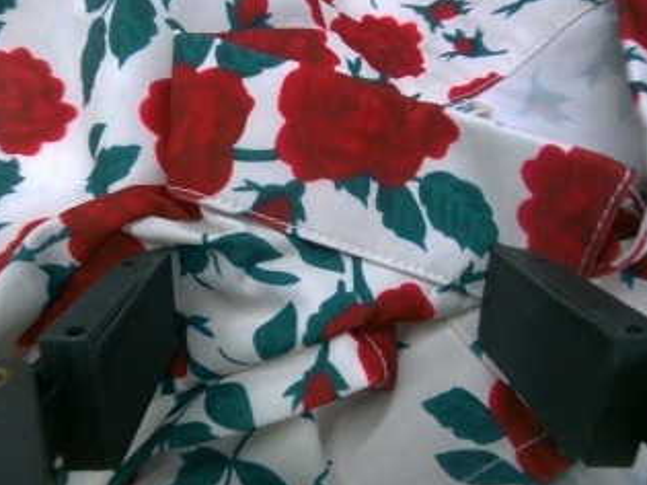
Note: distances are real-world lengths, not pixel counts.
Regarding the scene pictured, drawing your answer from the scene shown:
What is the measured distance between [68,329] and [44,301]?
28mm

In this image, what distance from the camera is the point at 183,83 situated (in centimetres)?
9.0

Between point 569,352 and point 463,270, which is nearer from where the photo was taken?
point 569,352

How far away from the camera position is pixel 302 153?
0.292 feet

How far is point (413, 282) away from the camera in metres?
0.09

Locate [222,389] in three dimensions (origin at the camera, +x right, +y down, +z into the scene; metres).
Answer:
(-0.020, 0.028, 0.085)

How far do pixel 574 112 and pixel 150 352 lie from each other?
0.344 ft

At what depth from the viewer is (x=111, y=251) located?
8.6 centimetres

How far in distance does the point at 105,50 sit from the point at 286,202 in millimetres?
67

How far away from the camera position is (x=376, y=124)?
9.1 cm

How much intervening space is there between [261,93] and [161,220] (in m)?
0.03

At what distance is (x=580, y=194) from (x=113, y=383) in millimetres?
90

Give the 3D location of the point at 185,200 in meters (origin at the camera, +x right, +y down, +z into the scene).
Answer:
(-0.028, -0.008, 0.087)

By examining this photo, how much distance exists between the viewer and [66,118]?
104 mm

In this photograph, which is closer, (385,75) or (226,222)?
(226,222)

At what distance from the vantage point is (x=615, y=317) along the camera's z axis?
0.217 feet

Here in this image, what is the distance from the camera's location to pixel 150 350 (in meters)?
0.07

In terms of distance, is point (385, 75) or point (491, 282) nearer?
point (491, 282)

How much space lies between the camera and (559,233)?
9.1 centimetres

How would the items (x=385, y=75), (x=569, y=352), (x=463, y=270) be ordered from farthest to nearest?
(x=385, y=75), (x=463, y=270), (x=569, y=352)

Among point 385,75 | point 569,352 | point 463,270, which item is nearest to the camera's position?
point 569,352

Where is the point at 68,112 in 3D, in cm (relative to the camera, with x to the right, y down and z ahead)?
(-6.2, -3.2, 10.5)
